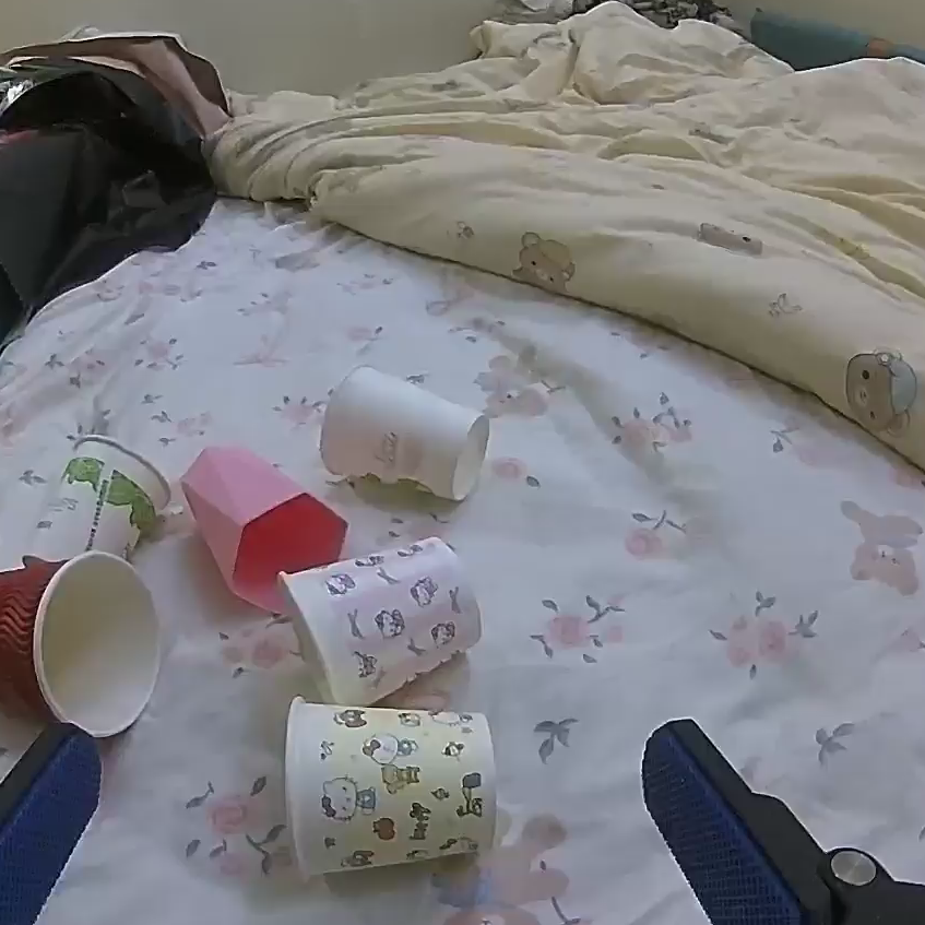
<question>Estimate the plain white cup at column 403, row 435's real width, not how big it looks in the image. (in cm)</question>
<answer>For the plain white cup at column 403, row 435, the width is 5.9cm.</answer>
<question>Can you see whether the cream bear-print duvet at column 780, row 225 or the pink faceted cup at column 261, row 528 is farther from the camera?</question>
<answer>As for the cream bear-print duvet at column 780, row 225 and the pink faceted cup at column 261, row 528, the farther away is the cream bear-print duvet.</answer>
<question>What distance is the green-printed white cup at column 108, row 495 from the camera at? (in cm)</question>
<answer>Seen from the camera, the green-printed white cup at column 108, row 495 lies at a depth of 36.3cm.</answer>
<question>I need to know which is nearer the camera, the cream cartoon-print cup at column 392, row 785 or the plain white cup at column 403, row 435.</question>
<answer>Of the cream cartoon-print cup at column 392, row 785 and the plain white cup at column 403, row 435, the shallower in depth is the cream cartoon-print cup.</answer>
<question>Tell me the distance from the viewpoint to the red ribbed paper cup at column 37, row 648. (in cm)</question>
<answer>The red ribbed paper cup at column 37, row 648 is at a depth of 25.7cm.</answer>
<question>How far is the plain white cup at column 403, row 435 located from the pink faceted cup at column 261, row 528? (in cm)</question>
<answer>A straight line from the plain white cup at column 403, row 435 to the pink faceted cup at column 261, row 528 would be 9.9cm long.</answer>
